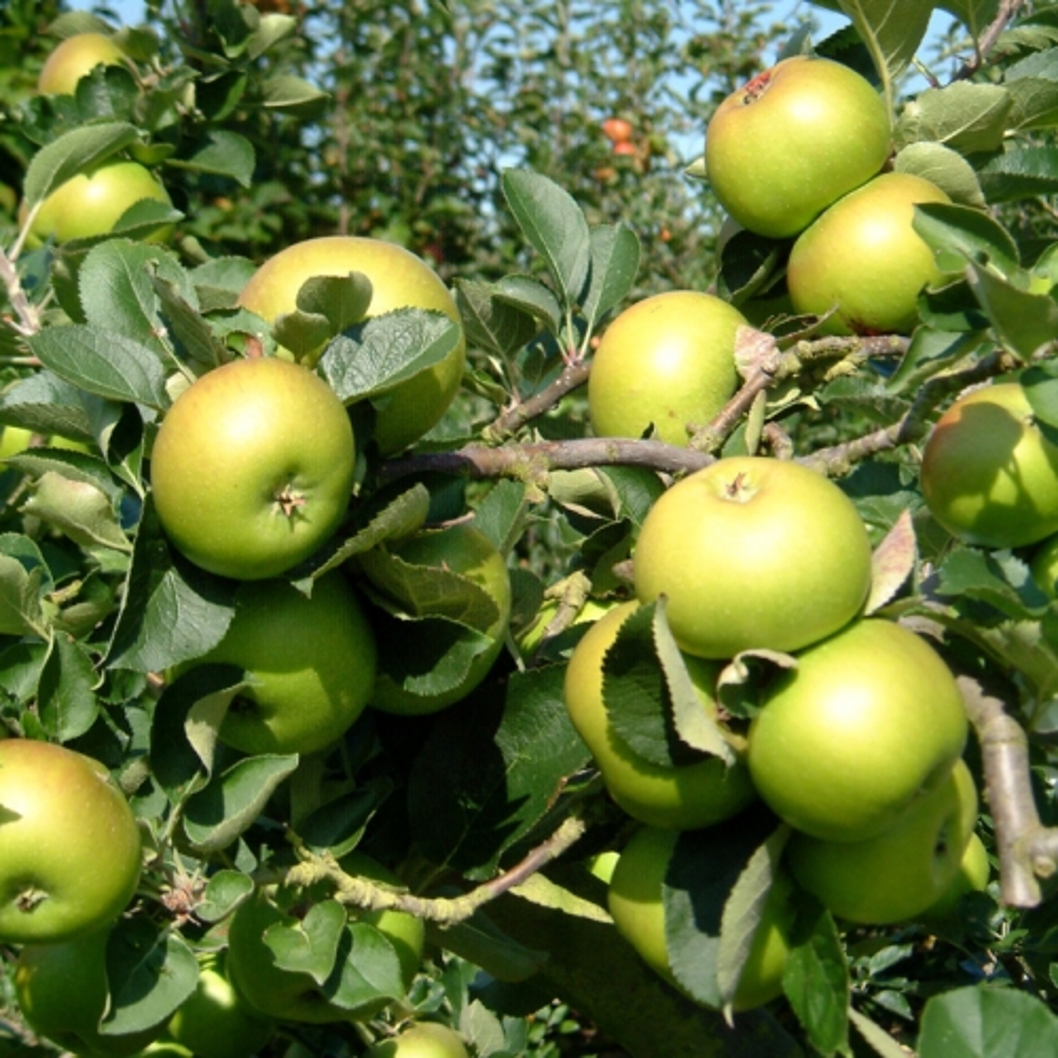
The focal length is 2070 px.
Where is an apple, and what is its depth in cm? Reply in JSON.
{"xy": [754, 557], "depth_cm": 65.7}
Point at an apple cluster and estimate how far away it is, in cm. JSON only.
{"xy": [803, 724], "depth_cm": 64.8}
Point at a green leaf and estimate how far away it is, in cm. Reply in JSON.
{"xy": [491, 771], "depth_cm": 81.1}
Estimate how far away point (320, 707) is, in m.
0.749
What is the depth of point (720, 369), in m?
0.875
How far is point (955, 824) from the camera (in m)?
0.684
